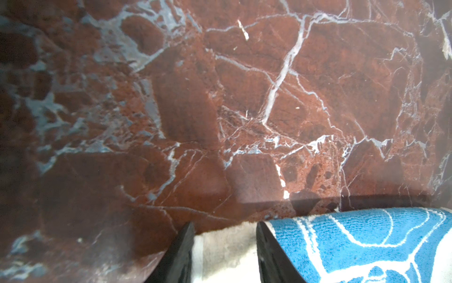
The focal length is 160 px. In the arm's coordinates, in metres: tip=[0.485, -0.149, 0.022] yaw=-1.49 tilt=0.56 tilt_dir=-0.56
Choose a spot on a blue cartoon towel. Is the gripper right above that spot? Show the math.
Blue cartoon towel: at (393, 245)
Going straight down, the gripper lands at: (218, 223)
Error right in the picture ≈ 0.172 m
Error up in the picture ≈ -0.045 m
Picture right, in the arm's axes = (cos(yaw), sin(yaw)) = (cos(-1.49), sin(-1.49)) = (0.081, -0.997)
Picture up, in the arm's axes = (-sin(yaw), cos(yaw)) = (0.997, 0.081)
Move = error right * picture right + error up * picture up = 0.172 * (0.081, -0.997) + (-0.045) * (0.997, 0.081) = (-0.031, -0.175) m
Goal = tip + move = (0.485, -0.149) + (-0.031, -0.175) = (0.454, -0.324) m
Distance to move = sqrt((-0.031)^2 + (-0.175)^2) = 0.178 m
Lined up (within 0.02 m)? 0.178 >= 0.02, so no
